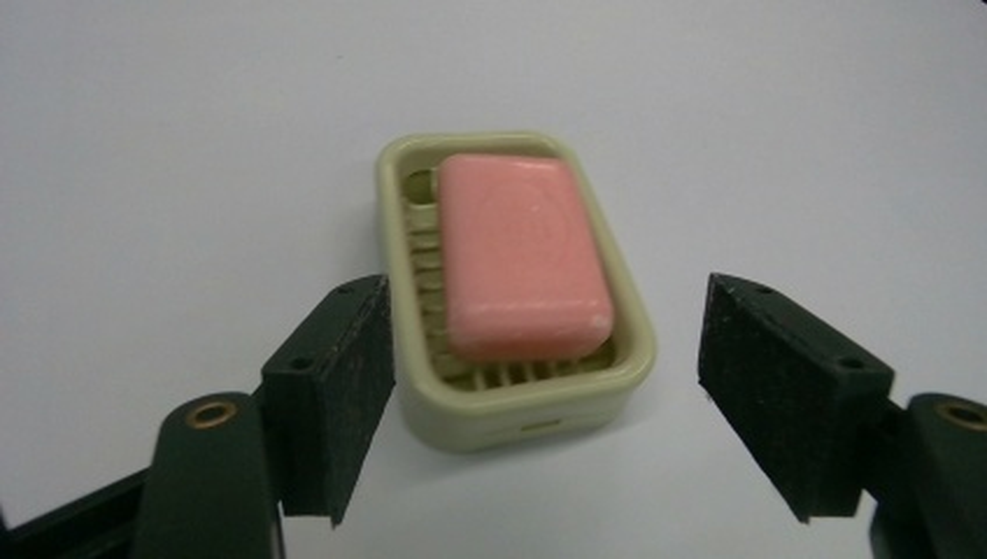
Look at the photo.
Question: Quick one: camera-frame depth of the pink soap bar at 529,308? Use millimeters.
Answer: About 160 mm

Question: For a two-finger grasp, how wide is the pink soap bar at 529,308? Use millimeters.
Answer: About 53 mm

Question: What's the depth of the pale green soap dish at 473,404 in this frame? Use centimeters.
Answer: About 15.0 cm

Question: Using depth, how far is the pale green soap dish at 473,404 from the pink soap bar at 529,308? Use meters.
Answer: About 0.034 m

